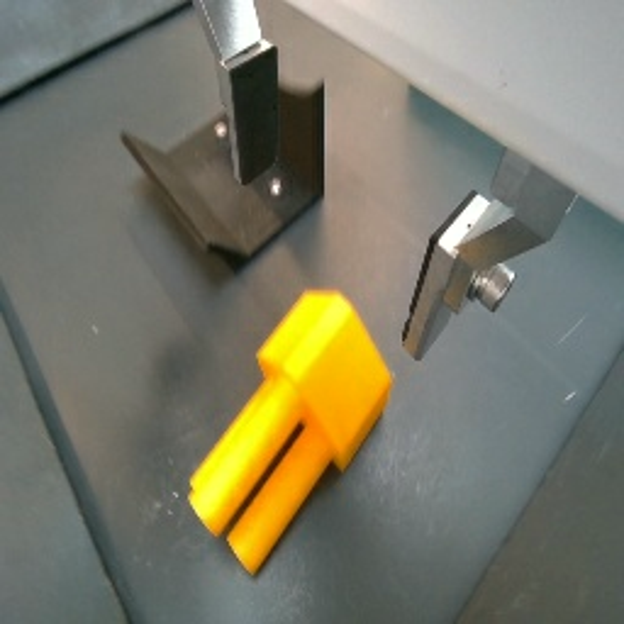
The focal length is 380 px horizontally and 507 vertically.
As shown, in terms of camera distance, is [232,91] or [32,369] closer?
[232,91]

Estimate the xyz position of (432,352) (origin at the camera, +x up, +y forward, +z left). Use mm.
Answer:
(-18, 247, -83)

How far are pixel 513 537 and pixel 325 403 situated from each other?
4.28 inches

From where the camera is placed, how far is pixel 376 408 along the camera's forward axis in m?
0.20

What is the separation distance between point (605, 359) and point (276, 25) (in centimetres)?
39.7

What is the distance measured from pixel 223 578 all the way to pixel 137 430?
85 mm

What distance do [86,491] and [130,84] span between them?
1.019 feet

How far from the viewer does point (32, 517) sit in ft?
0.61

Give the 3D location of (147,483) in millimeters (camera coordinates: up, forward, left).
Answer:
(-72, 216, 90)

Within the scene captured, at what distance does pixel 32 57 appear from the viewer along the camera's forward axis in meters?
0.38

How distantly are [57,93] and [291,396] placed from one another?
374 mm

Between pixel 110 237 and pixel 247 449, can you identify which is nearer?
pixel 247 449

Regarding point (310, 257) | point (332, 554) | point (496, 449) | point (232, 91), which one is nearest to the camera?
point (232, 91)

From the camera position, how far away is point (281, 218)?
0.29m

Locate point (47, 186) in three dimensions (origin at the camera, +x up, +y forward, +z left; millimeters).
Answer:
(83, 325, 221)

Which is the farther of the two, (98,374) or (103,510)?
(98,374)

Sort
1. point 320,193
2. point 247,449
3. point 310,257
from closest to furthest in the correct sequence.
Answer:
point 247,449 < point 310,257 < point 320,193

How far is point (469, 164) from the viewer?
32.2 centimetres

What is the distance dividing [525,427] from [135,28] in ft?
1.56

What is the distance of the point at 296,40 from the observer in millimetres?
415

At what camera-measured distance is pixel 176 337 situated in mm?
257

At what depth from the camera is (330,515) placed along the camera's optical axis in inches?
8.13

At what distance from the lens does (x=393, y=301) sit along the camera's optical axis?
265mm
